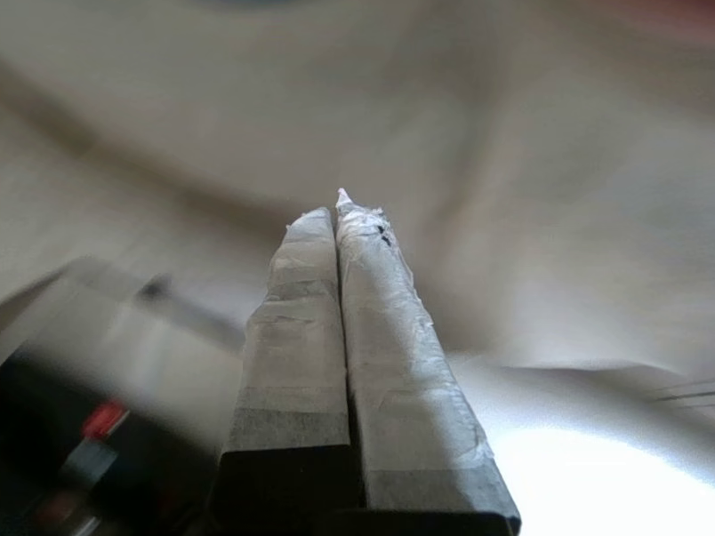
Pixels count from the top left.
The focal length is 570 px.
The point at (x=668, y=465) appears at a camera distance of 676 millimetres.
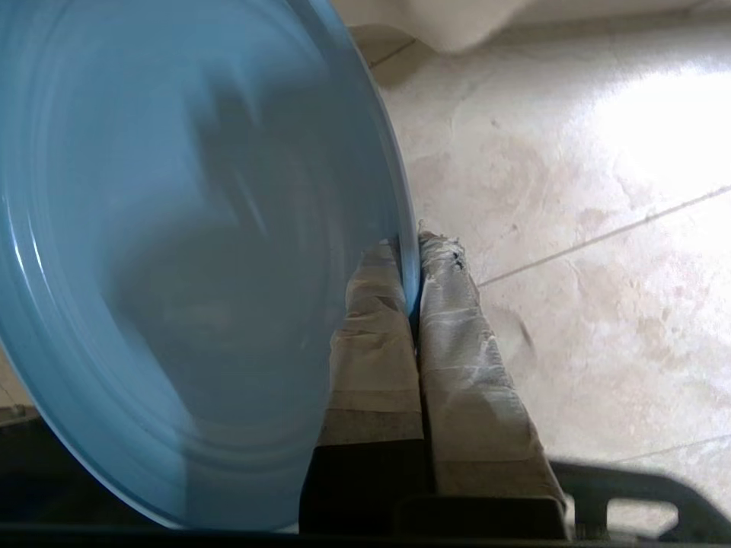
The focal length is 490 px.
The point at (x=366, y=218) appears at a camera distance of 140 millimetres.
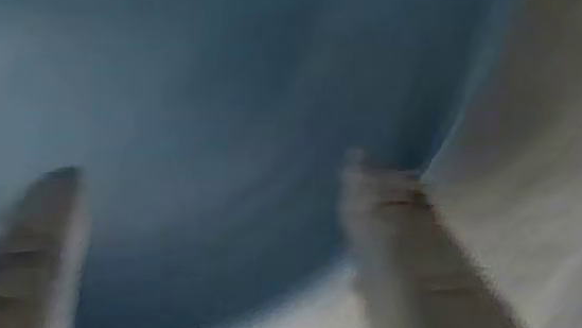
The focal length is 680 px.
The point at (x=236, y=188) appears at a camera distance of 147 millimetres.
